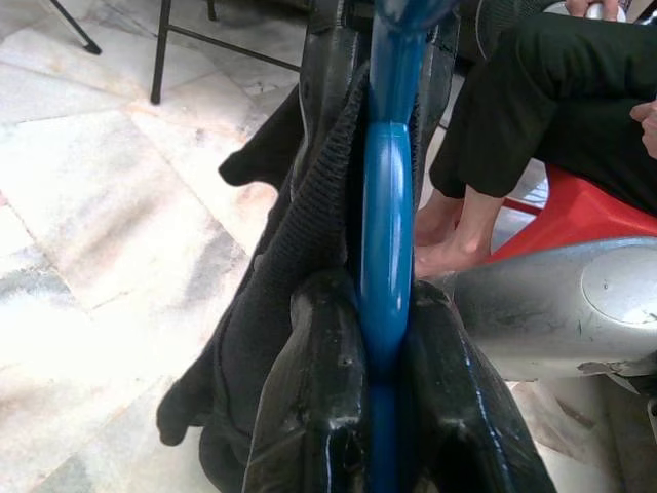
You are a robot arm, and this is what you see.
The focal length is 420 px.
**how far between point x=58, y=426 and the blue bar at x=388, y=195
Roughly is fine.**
84 centimetres

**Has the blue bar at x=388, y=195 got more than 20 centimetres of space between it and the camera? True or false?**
false

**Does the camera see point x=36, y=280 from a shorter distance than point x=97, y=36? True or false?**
true

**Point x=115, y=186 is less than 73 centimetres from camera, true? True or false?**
false

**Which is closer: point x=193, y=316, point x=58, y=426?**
point x=58, y=426

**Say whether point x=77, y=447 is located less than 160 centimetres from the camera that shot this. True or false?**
true

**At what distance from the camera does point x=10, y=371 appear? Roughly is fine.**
72 centimetres

